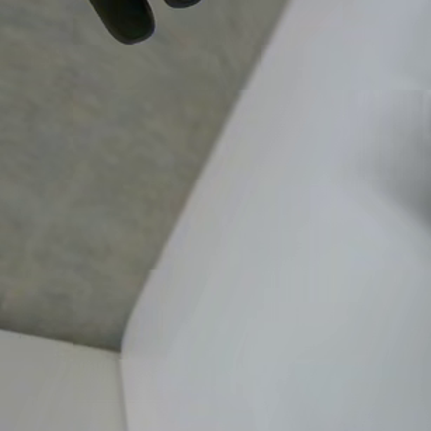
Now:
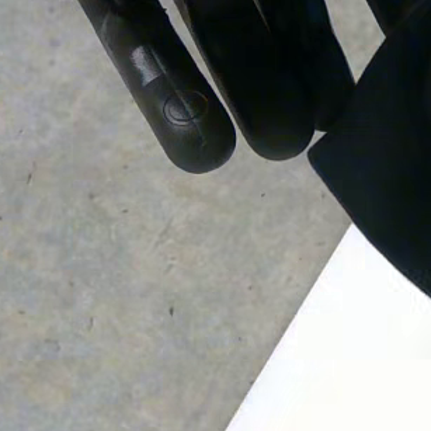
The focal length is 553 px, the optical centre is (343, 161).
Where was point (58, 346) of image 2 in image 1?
[76, 74]
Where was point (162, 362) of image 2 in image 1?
[163, 85]
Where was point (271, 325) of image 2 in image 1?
[248, 52]
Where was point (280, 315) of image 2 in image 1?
[254, 43]
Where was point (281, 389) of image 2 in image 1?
[265, 93]
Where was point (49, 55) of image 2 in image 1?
out of view
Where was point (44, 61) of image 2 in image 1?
out of view
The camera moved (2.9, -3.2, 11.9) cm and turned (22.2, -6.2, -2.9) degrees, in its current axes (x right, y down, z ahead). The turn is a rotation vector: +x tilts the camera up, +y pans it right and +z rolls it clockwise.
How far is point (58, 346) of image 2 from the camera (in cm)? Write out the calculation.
Same point in image 1: (76, 74)
Lens distortion: small
Corrected for the turn = (76, 74) rotated by (-22.2, 6.2, 2.9) degrees = (144, 279)
Disparity in x = 144 − 58 = 86 px
Pixels from centre = 144 − 343 = -199 px
Depth = (focal length × move right − pixels from centre × move ahead) / disparity = (553 × 2.9 − (-199) × 11.9) / 86 = (1603.7 − (-2368.1)) / 86 = 3971.8 / 86 = 46.2 cm
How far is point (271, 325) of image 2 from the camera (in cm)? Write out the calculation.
Same point in image 1: (248, 52)
Lens distortion: small
Corrected for the turn = (248, 52) rotated by (-22.2, 6.2, 2.9) degrees = (310, 266)
Disparity in y = 266 − 325 = -59 px
Pixels from centre = 266 − 161 = 105 px
Depth = (focal length × move down − pixels from centre × move ahead) / disparity = (553 × (-3.2) − 105 × 11.9) / (-59) = (-1769.6 − 1249.5) / (-59) = -3019.1 / (-59) = 51.2 cm
